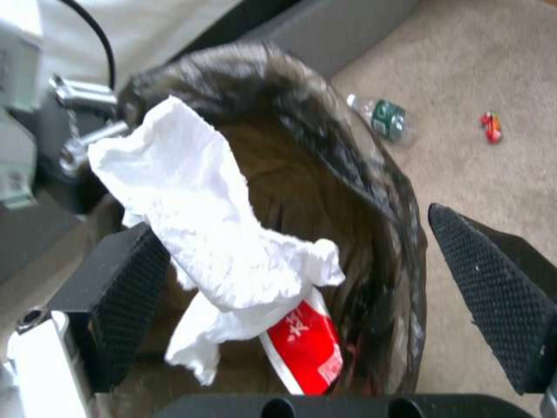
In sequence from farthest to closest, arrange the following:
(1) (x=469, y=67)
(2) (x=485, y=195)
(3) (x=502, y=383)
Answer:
(1) (x=469, y=67) → (2) (x=485, y=195) → (3) (x=502, y=383)

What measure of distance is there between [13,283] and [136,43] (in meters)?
0.654

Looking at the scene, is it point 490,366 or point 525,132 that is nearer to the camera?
point 490,366

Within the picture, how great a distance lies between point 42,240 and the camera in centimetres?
78.4

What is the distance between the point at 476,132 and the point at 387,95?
22.9 cm

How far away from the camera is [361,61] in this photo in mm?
866

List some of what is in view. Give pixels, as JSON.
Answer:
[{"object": "crumpled white tissue", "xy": [203, 220]}]

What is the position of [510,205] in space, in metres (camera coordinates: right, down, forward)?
(0.438, -0.004, 0.522)

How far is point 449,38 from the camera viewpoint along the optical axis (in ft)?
2.580

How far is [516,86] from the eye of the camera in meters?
0.641

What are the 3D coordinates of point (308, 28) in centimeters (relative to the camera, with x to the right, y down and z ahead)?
(8.0, -36.0, 75.0)

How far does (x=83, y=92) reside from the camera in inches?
10.36

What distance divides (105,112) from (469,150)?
669 millimetres

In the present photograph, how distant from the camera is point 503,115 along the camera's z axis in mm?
621

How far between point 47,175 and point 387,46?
2.946 feet

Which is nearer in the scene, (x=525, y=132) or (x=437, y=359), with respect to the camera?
(x=437, y=359)

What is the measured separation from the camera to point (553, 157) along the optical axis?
54.0 centimetres

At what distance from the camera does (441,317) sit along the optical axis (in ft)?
1.542
